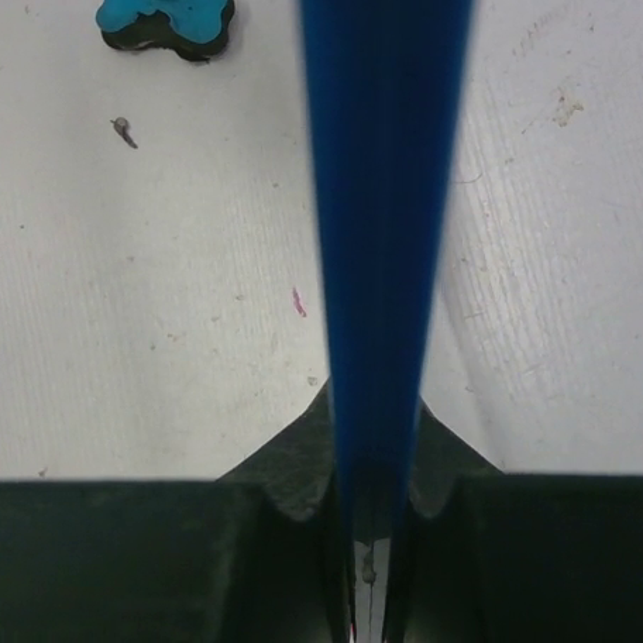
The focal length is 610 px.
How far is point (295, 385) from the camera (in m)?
0.311
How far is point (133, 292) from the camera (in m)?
0.332
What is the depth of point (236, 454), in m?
0.311
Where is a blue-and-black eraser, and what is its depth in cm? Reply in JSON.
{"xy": [162, 11], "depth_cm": 32.8}
